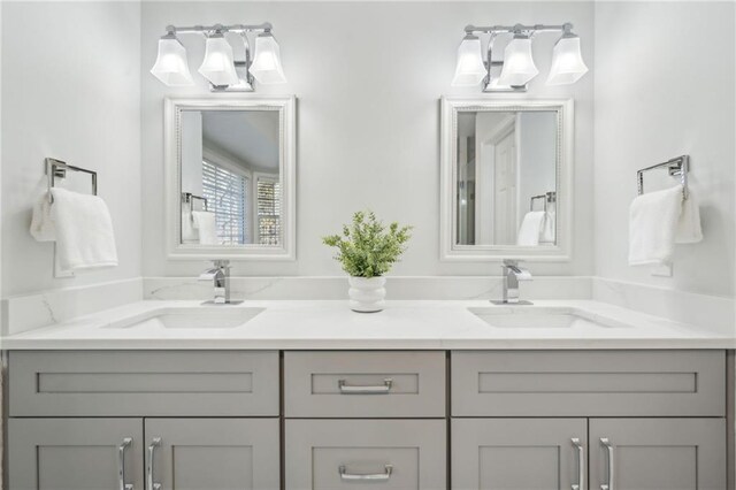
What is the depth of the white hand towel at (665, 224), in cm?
108.8
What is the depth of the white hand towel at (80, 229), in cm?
113.3
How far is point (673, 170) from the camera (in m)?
1.131
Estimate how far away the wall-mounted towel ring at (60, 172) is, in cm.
114.6
